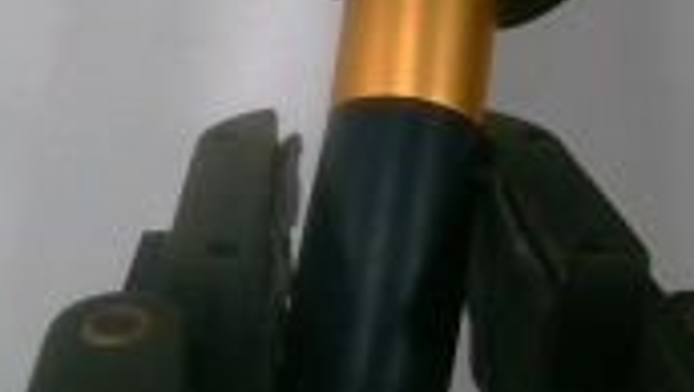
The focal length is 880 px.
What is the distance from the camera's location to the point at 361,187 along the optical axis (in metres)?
0.081

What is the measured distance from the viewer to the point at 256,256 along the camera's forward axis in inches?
2.95

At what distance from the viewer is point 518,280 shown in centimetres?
7.6

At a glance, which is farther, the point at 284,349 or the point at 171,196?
the point at 171,196

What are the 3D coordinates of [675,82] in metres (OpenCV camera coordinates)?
(0.070, -0.025, 0.190)

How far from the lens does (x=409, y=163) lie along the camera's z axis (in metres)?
0.081

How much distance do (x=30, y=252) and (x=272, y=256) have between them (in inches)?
3.77

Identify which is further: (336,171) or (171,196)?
(171,196)

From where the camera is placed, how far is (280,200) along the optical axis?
0.087 metres

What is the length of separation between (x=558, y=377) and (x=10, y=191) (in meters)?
0.121

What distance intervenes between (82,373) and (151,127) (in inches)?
4.40

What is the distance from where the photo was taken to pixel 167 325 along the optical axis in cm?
6.7

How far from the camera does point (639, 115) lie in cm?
18.7

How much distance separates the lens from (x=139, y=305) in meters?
0.068

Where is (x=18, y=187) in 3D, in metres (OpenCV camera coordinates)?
(-0.062, -0.002, 0.161)

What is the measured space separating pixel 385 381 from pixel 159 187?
98mm

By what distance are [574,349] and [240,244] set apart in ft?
0.094

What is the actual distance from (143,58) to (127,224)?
0.034m

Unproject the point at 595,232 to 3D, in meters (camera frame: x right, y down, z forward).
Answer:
(0.020, 0.003, 0.075)

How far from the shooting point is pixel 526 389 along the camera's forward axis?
2.98 inches
